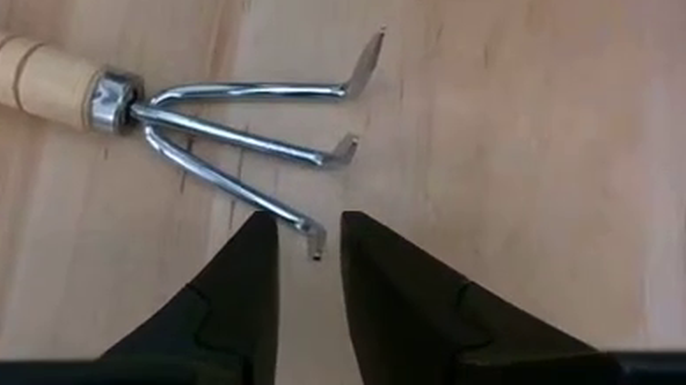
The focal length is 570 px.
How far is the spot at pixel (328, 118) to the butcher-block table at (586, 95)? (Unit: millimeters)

57 mm.

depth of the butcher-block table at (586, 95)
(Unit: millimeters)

132 mm.

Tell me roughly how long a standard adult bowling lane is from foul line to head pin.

A standard bowling lane is about 18 metres (60 feet) from the foul line to the head pin.

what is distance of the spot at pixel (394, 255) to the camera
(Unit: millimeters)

88 mm.

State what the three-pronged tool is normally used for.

Loosening garden soil

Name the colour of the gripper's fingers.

Black

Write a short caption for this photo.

Robot gripper near a hand rake

